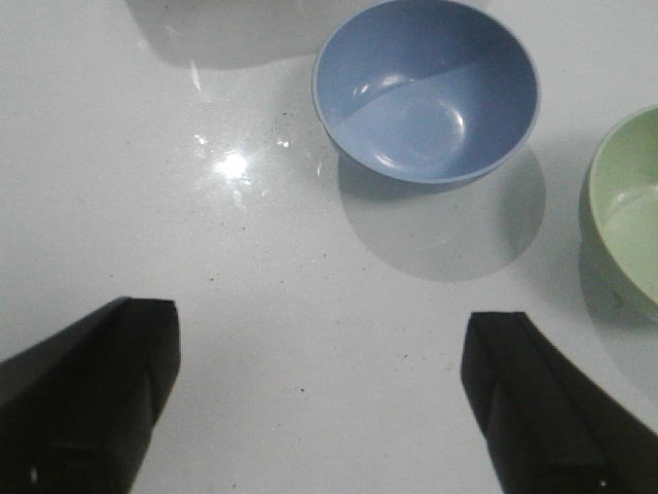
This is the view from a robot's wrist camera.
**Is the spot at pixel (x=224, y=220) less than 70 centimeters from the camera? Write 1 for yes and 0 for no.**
1

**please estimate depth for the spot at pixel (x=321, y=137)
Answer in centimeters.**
35.4 centimeters

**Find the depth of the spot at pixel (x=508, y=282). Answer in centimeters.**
31.1 centimeters

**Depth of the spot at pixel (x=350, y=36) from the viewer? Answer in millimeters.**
327 millimeters

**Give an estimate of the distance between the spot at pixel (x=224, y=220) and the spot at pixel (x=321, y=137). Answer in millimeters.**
89 millimeters

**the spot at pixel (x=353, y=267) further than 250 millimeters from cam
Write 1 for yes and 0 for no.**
1

